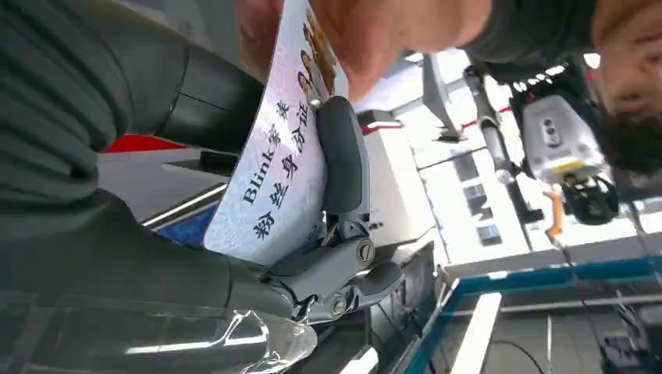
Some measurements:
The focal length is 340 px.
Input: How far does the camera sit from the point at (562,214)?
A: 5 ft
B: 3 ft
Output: A
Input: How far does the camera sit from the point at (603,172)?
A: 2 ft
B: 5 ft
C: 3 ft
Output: B
